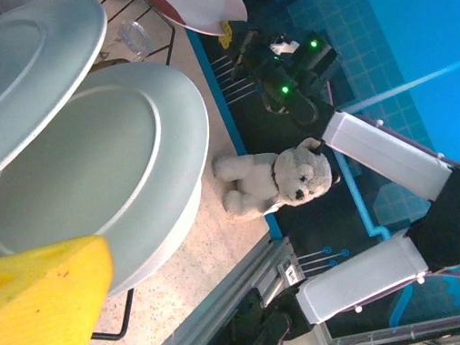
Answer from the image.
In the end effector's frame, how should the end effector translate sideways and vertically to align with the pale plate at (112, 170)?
left: 145 millimeters, down: 93 millimeters
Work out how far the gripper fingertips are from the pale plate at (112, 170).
roughly 245 millimeters
